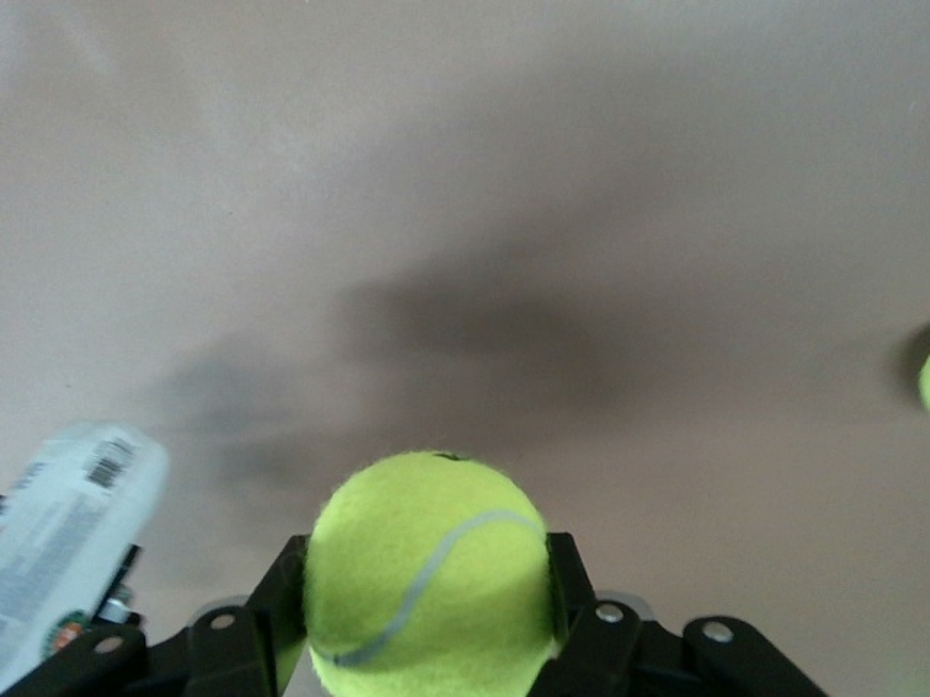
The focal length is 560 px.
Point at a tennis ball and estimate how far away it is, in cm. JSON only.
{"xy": [427, 596], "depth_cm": 11.9}
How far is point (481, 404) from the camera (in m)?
0.458
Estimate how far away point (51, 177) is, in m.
0.470
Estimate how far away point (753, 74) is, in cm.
29.3
